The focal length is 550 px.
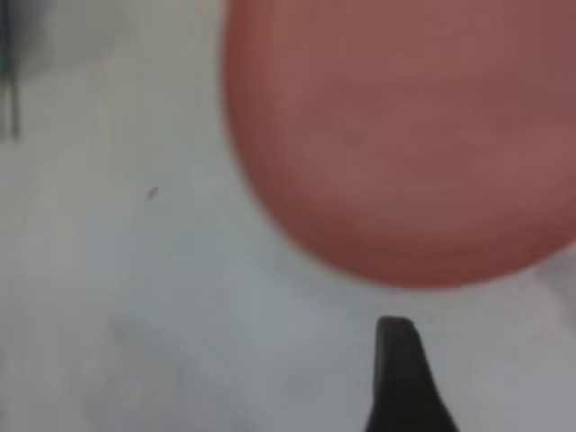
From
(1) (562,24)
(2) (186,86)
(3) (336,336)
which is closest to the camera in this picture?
(1) (562,24)

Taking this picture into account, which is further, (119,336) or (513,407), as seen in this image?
(119,336)

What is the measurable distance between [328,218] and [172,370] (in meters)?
0.158

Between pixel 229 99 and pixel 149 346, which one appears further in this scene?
pixel 149 346

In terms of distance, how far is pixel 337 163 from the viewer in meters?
0.266

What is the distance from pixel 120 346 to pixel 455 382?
23.2 cm

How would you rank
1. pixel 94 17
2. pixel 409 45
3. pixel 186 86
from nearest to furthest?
1. pixel 409 45
2. pixel 186 86
3. pixel 94 17

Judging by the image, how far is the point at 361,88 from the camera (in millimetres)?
257

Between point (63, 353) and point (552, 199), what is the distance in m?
0.356

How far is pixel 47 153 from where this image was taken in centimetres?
41.0

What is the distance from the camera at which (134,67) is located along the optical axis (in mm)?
349

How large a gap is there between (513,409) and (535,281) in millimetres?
55

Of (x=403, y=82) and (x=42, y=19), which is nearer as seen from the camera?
(x=403, y=82)

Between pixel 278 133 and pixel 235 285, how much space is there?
9.2 centimetres

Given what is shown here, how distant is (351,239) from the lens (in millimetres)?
256

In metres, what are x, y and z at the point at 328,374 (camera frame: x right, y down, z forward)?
(0.023, 0.079, 0.280)

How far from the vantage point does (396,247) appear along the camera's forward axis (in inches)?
9.65

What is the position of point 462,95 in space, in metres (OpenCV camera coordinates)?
(0.075, -0.052, 0.231)

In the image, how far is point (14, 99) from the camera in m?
0.429

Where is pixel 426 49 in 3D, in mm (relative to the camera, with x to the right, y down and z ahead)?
(62, -74, 239)

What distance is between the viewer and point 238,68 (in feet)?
0.948

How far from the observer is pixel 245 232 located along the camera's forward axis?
0.307 meters

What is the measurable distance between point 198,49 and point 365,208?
0.141 metres
